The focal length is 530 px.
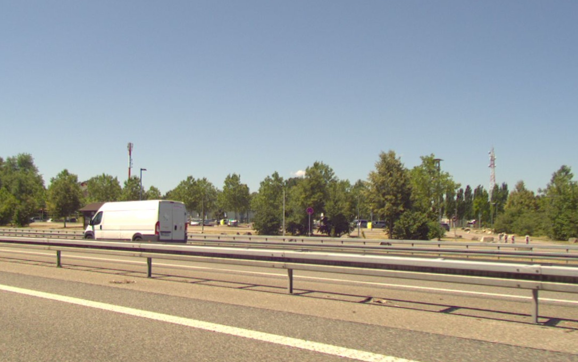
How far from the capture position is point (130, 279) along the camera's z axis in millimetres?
11314

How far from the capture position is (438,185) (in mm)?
53861

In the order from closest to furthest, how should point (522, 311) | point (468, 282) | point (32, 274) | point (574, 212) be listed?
point (468, 282) → point (522, 311) → point (32, 274) → point (574, 212)

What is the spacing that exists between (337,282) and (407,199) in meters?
36.3

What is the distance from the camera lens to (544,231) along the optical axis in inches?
2156

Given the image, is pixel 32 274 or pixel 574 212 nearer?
pixel 32 274

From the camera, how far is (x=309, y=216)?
5322cm

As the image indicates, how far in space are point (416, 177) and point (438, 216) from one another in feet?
23.5

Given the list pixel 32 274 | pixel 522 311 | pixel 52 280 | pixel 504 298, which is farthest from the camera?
pixel 32 274

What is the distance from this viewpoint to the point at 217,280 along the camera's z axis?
11910 millimetres

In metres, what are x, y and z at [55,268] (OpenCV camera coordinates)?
(-6.64, 2.39, 14.34)

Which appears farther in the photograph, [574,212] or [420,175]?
[420,175]

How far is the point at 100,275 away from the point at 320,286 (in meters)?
5.35

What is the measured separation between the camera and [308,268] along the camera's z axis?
913 cm

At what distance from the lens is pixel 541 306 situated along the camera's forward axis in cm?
890

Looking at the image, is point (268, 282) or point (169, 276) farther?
point (169, 276)

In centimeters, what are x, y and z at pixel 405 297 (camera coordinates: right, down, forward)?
(206, 202, 970)

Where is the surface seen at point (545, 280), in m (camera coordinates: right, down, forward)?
(3.22, 1.24, 7.10)

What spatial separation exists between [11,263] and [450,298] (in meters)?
13.2

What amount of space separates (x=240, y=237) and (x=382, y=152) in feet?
61.8

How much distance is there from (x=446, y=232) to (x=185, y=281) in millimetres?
36356

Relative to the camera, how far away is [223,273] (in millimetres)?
13573

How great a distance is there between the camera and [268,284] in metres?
11.3
